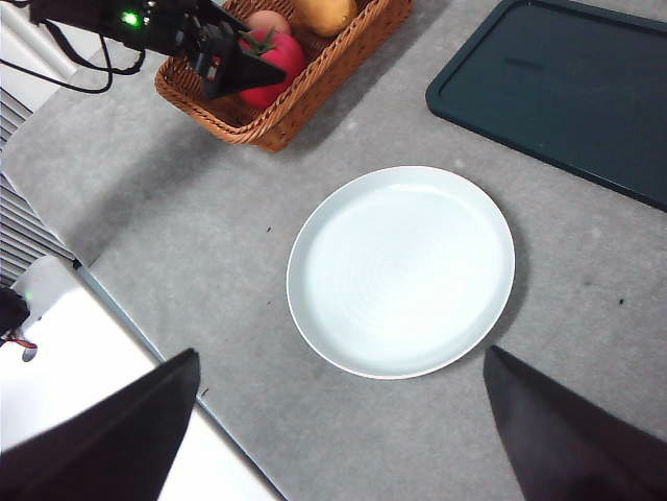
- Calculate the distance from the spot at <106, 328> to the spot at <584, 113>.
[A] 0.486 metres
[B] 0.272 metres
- [A] 0.486 metres
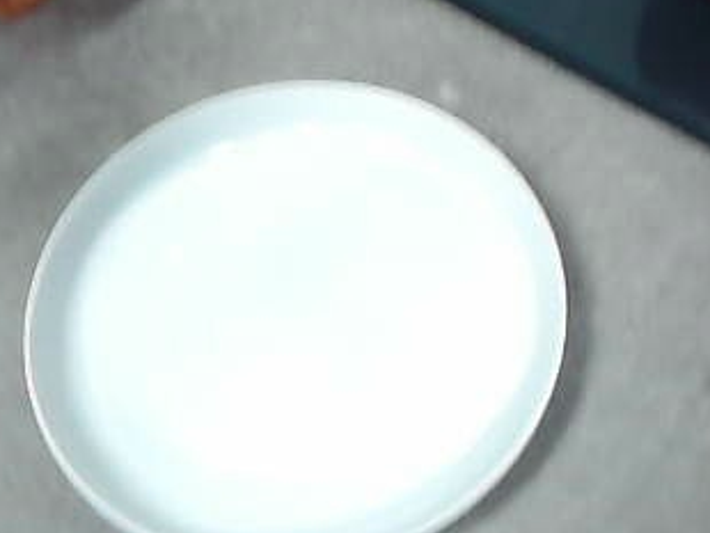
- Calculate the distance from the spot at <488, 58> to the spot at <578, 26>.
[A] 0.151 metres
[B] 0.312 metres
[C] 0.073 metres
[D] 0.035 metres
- [D] 0.035 metres
